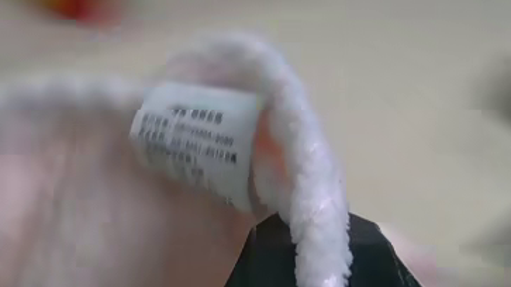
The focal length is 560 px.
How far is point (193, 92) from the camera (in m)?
0.100
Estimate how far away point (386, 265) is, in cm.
7.0
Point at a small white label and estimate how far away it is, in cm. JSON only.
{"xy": [193, 142], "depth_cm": 9.6}
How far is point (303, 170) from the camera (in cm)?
7.6
